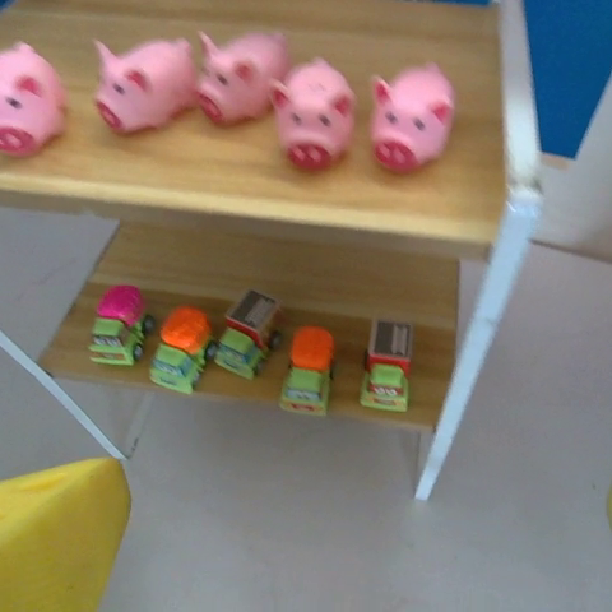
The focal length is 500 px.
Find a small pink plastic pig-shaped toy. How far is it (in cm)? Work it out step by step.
Pixel: (315, 102)
Opposite edges: (276, 122), (354, 107)
Size in the image = sqrt((354 - 276)**2 + (122 - 107)**2) = 79 px
True size ~ 3.2 cm
Depth = focal length * true size / size in the image = 500 * 3.2 / 79 = 20.3 cm
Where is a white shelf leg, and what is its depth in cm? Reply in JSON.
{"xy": [522, 217], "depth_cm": 16.9}
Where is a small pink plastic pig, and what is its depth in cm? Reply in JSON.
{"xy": [17, 92], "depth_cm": 19.8}
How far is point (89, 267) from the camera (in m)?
0.606
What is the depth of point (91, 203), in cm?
20.1
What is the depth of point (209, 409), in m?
0.501
